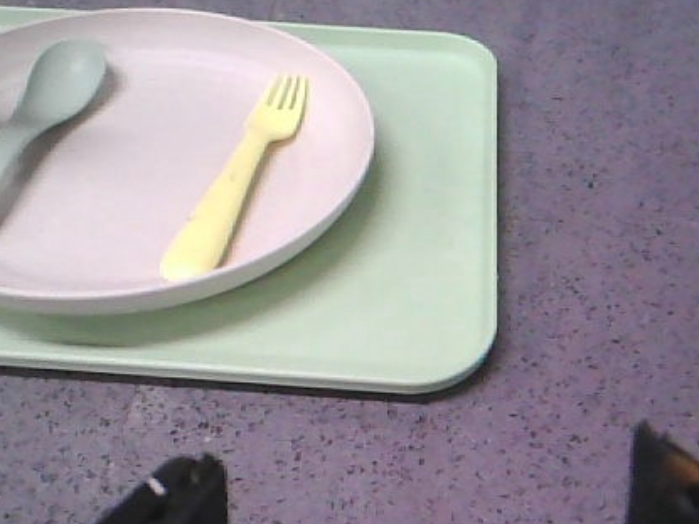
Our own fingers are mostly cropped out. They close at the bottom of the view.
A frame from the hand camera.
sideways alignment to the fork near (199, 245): Left: 9.3cm.
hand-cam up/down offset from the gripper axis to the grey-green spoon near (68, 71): Up: 2.1cm.
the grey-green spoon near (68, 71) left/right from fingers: Left: 18.6cm.
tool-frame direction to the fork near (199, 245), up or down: Down.
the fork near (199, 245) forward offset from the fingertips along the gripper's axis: 23.9cm.
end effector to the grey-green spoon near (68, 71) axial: 35.7cm.
